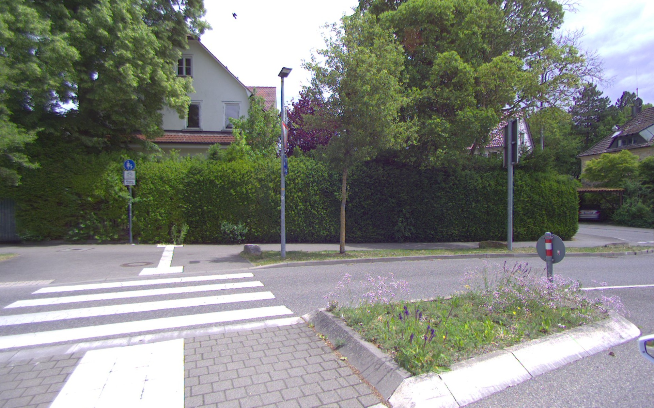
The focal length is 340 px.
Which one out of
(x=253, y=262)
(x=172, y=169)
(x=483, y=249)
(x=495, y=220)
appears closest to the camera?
(x=253, y=262)

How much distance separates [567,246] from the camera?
12921 mm

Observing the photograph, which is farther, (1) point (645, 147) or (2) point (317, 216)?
(1) point (645, 147)

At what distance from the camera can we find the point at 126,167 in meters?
13.1

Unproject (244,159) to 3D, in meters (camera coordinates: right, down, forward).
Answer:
(-3.71, -1.95, 14.57)

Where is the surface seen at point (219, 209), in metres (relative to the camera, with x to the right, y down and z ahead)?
(-4.47, 0.13, 13.65)

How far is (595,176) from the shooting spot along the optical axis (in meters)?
31.9

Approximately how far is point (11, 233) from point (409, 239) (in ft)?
51.9

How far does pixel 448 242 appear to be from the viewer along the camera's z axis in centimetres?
1393

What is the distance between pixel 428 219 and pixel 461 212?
1692 millimetres

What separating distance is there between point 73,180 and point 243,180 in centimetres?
626

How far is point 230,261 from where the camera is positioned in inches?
349

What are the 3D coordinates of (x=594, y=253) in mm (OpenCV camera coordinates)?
(9052, 1534, 11463)

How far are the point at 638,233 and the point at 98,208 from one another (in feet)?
89.0

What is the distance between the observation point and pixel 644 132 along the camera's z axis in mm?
31649

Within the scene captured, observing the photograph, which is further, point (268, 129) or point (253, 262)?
point (268, 129)

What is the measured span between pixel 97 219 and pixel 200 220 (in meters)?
3.96

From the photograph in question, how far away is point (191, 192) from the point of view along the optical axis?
13.5 metres

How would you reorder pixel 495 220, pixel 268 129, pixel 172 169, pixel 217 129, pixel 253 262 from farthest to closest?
pixel 217 129 → pixel 268 129 → pixel 495 220 → pixel 172 169 → pixel 253 262

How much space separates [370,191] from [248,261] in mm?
7196

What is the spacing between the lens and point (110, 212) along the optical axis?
515 inches

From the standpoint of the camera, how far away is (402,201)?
48.5 ft
